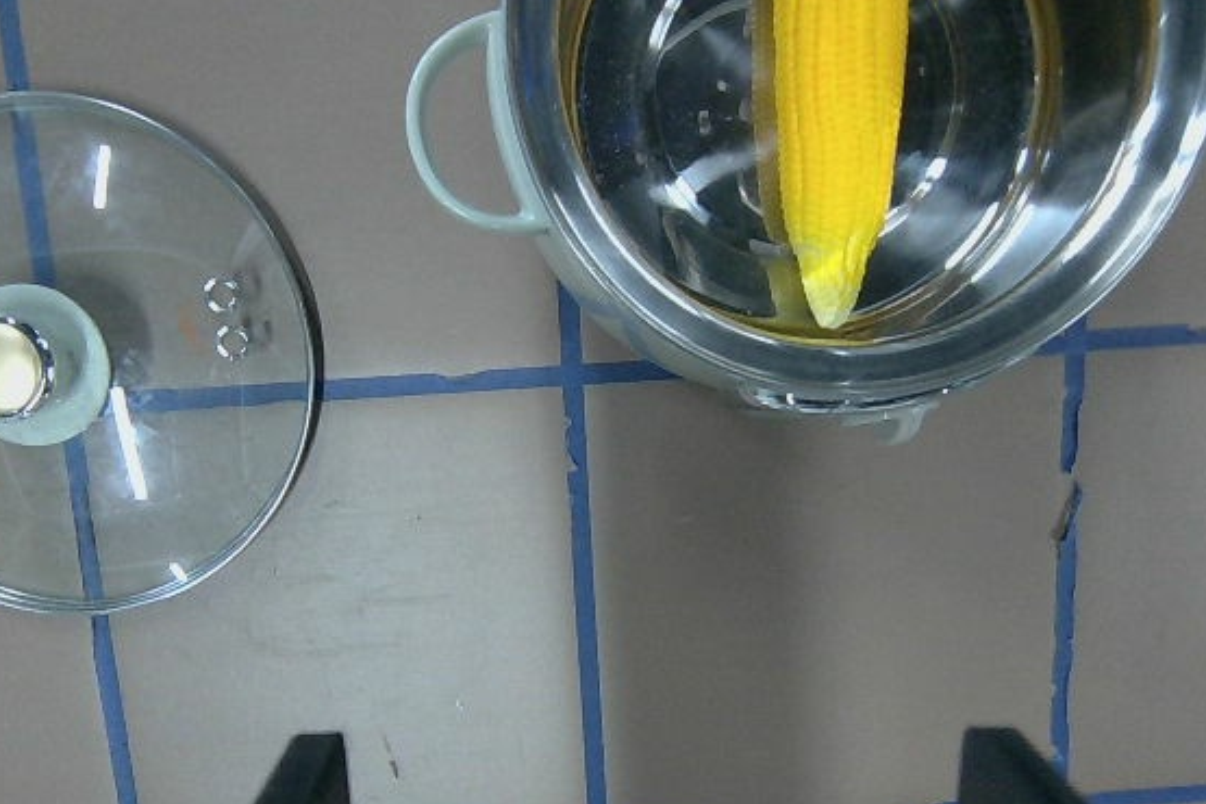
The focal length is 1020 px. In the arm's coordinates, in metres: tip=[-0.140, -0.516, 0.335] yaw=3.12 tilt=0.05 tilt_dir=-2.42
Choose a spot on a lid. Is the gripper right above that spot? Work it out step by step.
Lid: at (94, 331)
Spot straight below the gripper: (591, 472)
Error right in the picture ≈ -0.216 m
Error up in the picture ≈ 0.071 m
Picture right, in the arm's axes = (cos(yaw), sin(yaw)) = (cos(3.12), sin(3.12)) = (-1.000, 0.022)
Picture up, in the arm's axes = (-sin(yaw), cos(yaw)) = (-0.022, -1.000)
Move = error right * picture right + error up * picture up = -0.216 * (-1.000, 0.022) + 0.071 * (-0.022, -1.000) = (0.214, -0.076) m
Goal = tip + move = (-0.140, -0.516) + (0.214, -0.076) = (0.074, -0.592) m
Length of the move = sqrt(0.214^2 + (-0.076)^2) = 0.227 m
Lined up (within 0.02 m)? 0.227 >= 0.02, so no
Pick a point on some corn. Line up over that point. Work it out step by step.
Corn: at (837, 48)
Spot straight below the gripper: (591, 472)
Error right in the picture ≈ 0.089 m
Error up in the picture ≈ 0.166 m
Picture right, in the arm's axes = (cos(yaw), sin(yaw)) = (cos(3.12), sin(3.12)) = (-1.000, 0.022)
Picture up, in the arm's axes = (-sin(yaw), cos(yaw)) = (-0.022, -1.000)
Move = error right * picture right + error up * picture up = 0.089 * (-1.000, 0.022) + 0.166 * (-0.022, -1.000) = (-0.093, -0.164) m
Goal = tip + move = (-0.140, -0.516) + (-0.093, -0.164) = (-0.233, -0.680) m
Length of the move = sqrt((-0.093)^2 + (-0.164)^2) = 0.189 m
Lined up to begin with (within 0.02 m)? 0.189 >= 0.02, so no
